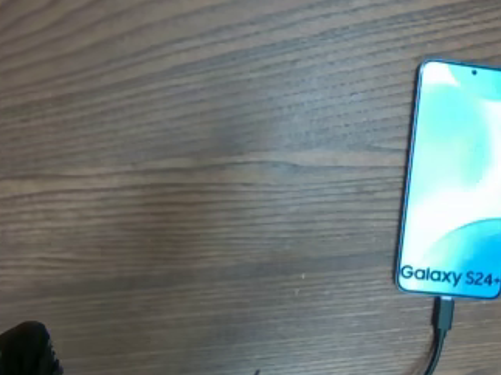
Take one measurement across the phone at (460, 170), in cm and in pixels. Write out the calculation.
True size ~ 15.6 cm
Opposite edges: (448, 294), (472, 65)
Apparent size = sqrt((472 - 448)**2 + (294 - 65)**2) = 230 px
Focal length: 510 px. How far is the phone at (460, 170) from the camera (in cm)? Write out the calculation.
Depth = focal length * true size / apparent size = 510 * 15.6 / 230 = 34.6 cm
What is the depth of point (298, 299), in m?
0.34
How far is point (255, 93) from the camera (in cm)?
33.4
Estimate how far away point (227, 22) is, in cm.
33.2
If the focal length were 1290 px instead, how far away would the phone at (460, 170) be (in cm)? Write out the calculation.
Depth = focal length * true size / apparent size = 1290 * 15.6 / 230 = 87.5 cm
